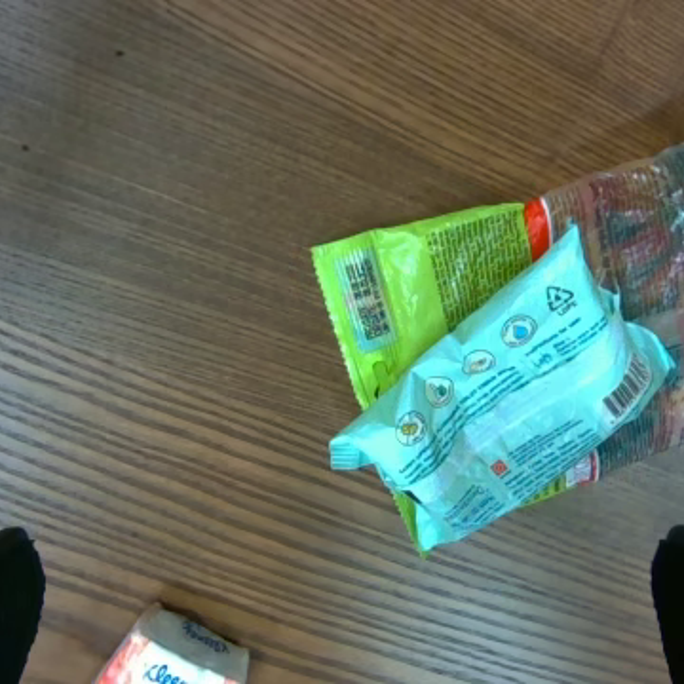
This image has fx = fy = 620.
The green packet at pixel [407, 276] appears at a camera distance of 9 in.
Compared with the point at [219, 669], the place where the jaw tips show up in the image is higher.
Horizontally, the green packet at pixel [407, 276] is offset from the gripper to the right.
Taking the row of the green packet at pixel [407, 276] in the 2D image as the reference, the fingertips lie below it.
